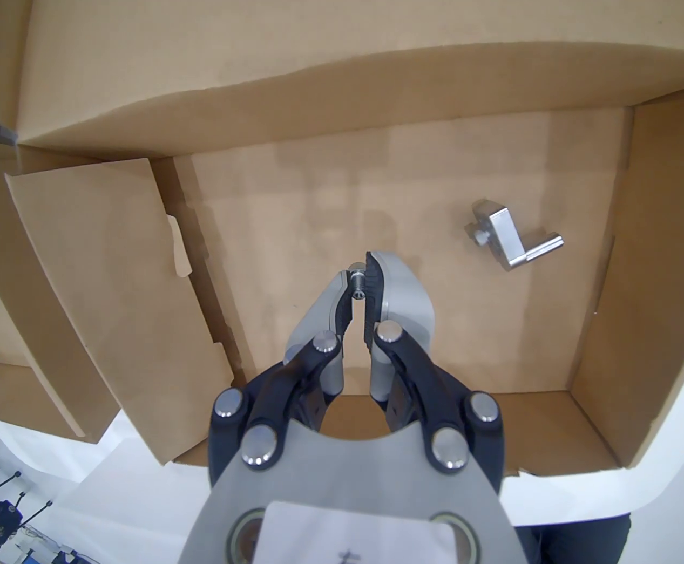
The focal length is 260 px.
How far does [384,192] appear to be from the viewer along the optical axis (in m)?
0.15

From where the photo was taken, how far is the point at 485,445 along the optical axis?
0.06m

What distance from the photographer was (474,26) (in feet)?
0.22

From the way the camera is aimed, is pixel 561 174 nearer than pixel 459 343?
Yes

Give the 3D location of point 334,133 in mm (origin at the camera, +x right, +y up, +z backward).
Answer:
(-3, 84, -141)

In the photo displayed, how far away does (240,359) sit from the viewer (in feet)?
0.71

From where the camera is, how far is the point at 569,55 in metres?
0.07

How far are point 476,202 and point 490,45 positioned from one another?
8.8 centimetres

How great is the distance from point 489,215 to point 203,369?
0.694 ft

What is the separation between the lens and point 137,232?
0.14m

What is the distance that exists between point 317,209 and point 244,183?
0.05 m

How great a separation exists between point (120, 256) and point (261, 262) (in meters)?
0.08

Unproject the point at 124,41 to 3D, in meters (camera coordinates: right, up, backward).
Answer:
(-0.080, 0.088, -0.082)

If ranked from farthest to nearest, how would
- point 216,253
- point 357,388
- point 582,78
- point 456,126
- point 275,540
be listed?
1. point 357,388
2. point 216,253
3. point 456,126
4. point 582,78
5. point 275,540

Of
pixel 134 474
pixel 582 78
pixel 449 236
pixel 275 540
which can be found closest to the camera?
pixel 275 540

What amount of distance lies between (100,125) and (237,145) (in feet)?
0.21

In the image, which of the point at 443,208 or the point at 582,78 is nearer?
the point at 582,78

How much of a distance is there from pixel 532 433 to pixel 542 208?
15.3 centimetres

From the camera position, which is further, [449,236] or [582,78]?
[449,236]

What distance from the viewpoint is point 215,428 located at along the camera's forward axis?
0.07m

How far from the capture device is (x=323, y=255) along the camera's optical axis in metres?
0.17

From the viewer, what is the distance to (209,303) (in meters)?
0.20

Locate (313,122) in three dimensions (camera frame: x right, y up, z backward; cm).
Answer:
(-1.3, 8.1, -12.6)
